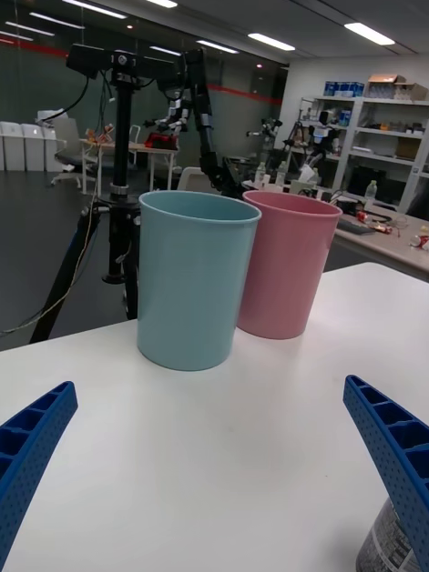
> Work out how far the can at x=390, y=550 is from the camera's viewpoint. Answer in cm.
That's 25.8 cm.
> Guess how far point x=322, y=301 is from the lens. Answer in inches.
About 30.8 in from the camera.
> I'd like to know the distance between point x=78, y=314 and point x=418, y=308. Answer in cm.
approx 196.5 cm
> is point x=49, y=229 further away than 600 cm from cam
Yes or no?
No
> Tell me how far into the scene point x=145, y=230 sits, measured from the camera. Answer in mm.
That's 449 mm.
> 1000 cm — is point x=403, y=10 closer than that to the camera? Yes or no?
Yes
